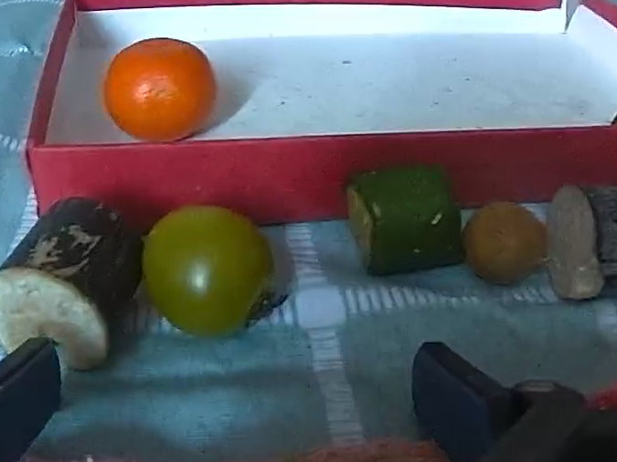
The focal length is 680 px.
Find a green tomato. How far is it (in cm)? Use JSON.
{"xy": [207, 269], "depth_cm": 16.6}
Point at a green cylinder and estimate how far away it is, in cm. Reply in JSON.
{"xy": [402, 220], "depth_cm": 19.0}
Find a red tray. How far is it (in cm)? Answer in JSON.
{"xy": [348, 181], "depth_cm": 20.3}
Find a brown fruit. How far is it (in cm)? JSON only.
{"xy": [504, 243], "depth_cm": 18.9}
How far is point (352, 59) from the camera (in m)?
0.35
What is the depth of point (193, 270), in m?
0.17
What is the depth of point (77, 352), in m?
0.16
